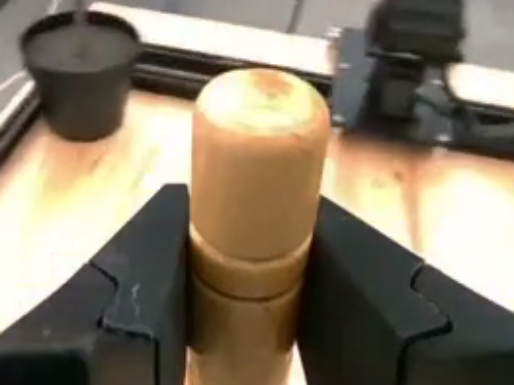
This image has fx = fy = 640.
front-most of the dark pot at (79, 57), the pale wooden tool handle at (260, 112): the pale wooden tool handle
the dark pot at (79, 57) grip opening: 0.093 m
